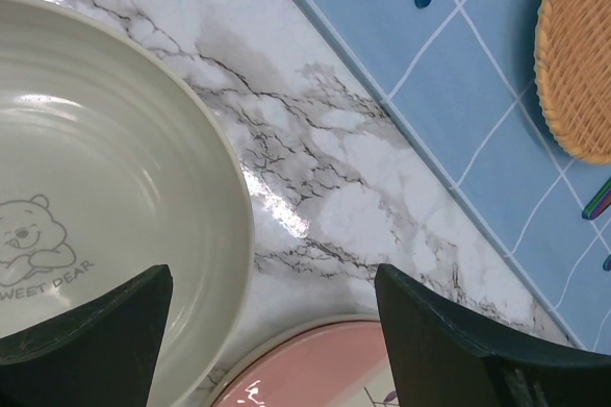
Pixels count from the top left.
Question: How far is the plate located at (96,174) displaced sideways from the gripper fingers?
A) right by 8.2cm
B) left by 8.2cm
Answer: B

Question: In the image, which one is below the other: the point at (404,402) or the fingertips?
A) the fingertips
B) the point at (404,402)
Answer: B

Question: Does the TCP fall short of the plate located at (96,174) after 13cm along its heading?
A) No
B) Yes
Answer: A

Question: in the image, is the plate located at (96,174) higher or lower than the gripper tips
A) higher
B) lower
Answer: A

